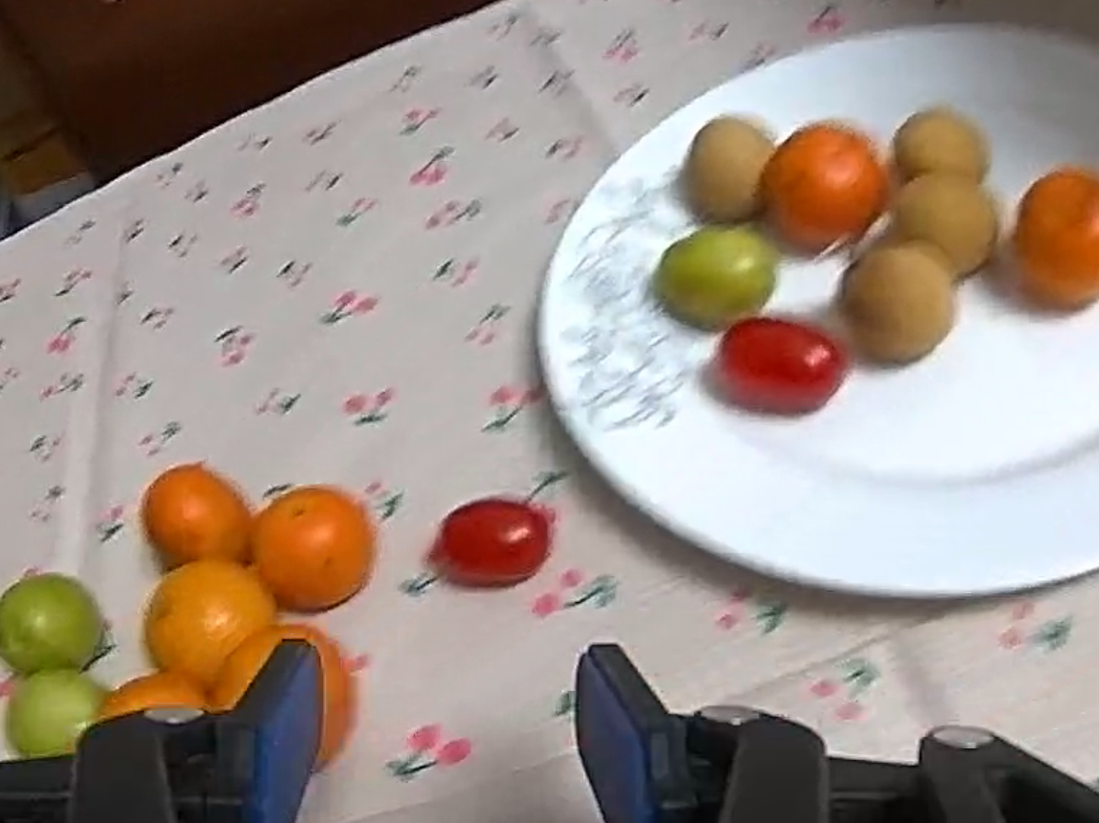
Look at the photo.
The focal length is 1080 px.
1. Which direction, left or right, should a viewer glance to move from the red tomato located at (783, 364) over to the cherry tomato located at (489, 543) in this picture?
left
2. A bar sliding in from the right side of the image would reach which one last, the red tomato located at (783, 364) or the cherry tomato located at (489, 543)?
the cherry tomato
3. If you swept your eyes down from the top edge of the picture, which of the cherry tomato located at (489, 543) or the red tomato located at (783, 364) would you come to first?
the red tomato
